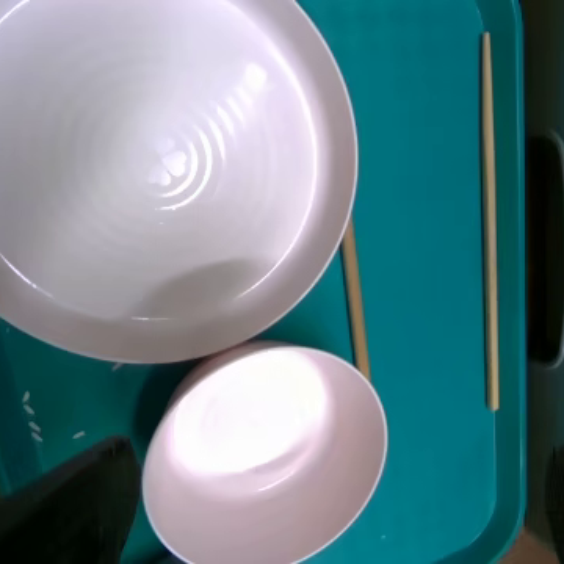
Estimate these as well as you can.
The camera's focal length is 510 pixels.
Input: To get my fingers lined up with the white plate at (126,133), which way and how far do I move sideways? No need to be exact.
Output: 4 inches to the left, roughly.
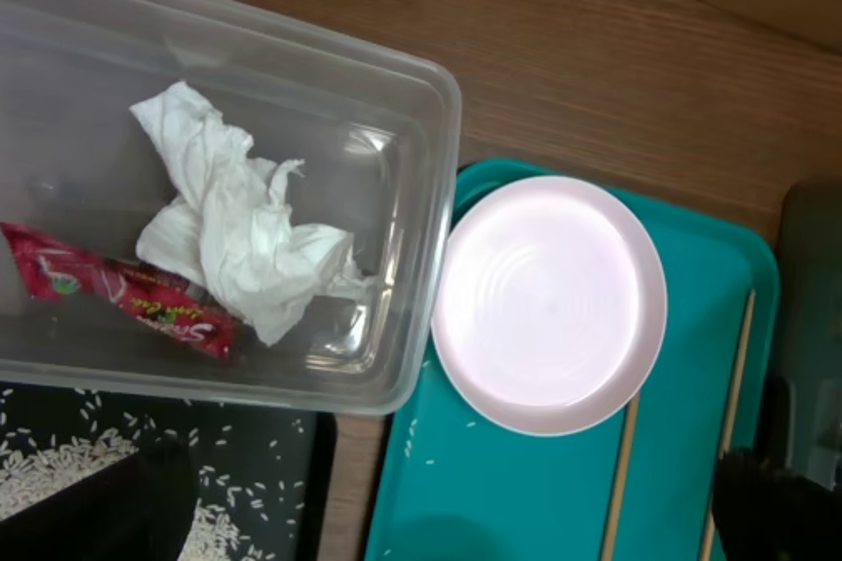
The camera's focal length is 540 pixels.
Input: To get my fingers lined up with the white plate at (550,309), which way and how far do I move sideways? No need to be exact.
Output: 3 inches to the right, roughly.
